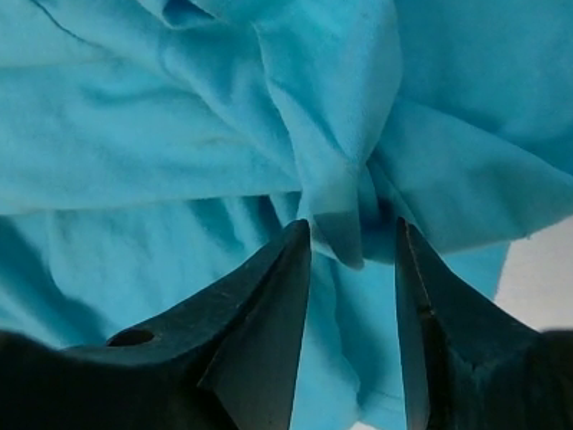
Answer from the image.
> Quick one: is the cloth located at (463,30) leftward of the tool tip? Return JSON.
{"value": false}
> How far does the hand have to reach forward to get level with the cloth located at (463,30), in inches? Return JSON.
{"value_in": 2.2}
